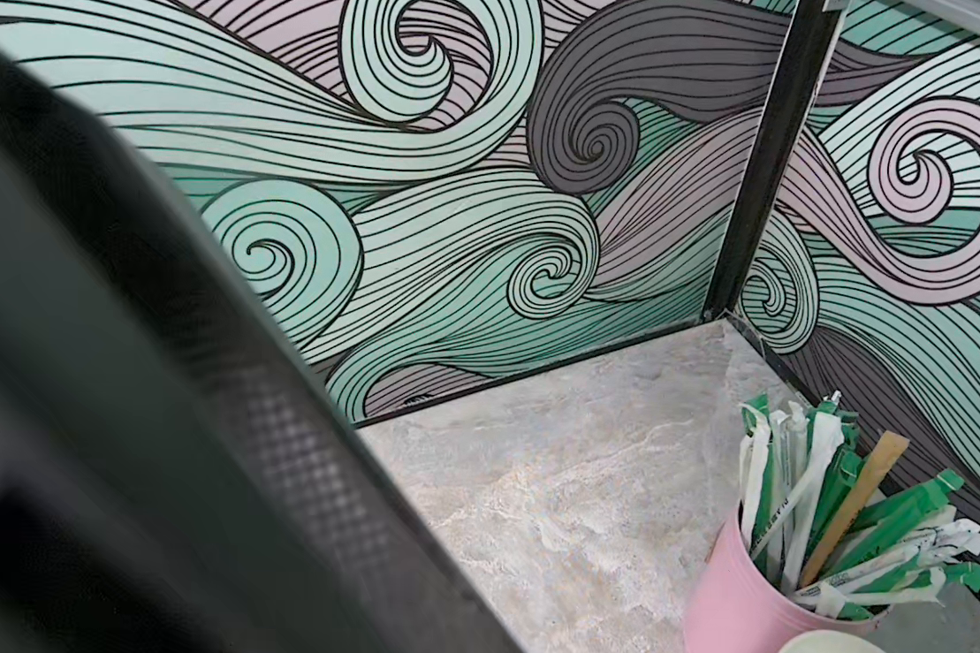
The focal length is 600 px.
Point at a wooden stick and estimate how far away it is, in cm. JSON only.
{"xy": [893, 442], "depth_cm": 37.1}
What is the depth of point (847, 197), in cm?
61.1
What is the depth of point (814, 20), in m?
0.579
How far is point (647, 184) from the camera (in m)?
0.650
